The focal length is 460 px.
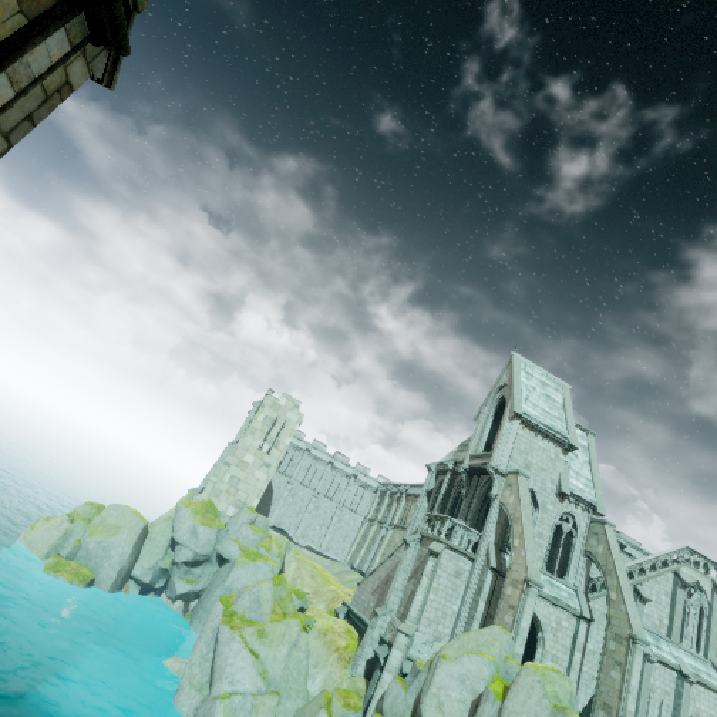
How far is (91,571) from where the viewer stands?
124ft

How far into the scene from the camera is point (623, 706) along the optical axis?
24533mm

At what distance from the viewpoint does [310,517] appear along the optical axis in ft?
203

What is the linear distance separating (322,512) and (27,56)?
203ft

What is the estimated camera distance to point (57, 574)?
35.1 metres

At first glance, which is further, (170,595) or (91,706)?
(170,595)

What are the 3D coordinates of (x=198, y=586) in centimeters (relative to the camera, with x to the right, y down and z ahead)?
(-1409, 1991, 4234)

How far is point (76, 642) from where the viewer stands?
31849 millimetres

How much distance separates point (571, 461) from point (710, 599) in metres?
13.8

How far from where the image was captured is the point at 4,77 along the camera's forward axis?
16.3ft

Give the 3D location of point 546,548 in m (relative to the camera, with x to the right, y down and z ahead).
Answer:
(12.29, 12.16, 30.65)

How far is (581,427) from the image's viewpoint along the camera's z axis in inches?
1428

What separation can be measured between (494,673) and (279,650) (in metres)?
11.6

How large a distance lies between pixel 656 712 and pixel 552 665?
8.14 meters

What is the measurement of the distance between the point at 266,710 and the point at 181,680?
5612 mm

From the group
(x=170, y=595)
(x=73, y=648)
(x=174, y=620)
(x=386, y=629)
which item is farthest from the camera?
(x=170, y=595)

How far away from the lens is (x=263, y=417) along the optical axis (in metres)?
50.3

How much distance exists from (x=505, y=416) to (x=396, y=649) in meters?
15.7

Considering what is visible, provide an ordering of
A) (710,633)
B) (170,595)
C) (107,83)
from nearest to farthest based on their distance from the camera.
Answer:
(107,83), (710,633), (170,595)

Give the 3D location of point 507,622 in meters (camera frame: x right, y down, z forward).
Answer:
(7.65, 13.35, 24.51)

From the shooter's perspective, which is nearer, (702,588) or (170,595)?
(702,588)

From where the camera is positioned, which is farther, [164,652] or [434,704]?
[164,652]

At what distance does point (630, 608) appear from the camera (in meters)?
26.8
